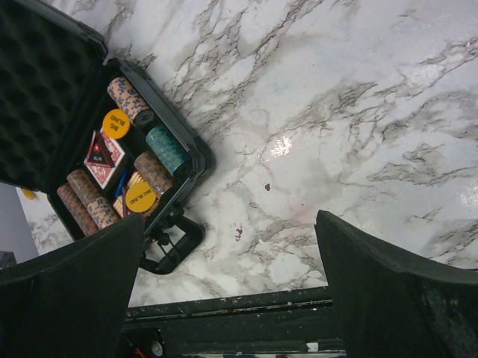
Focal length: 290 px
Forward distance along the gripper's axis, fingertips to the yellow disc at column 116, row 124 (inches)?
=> ~11.3 inches
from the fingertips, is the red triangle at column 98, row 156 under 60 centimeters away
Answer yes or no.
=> yes
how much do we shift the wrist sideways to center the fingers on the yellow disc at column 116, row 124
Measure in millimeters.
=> 191 millimeters to the left
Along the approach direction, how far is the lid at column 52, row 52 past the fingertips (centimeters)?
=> ~32.2 centimeters
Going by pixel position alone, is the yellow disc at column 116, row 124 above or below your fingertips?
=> above
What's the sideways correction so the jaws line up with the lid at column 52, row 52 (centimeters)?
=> 25.9 centimeters to the left
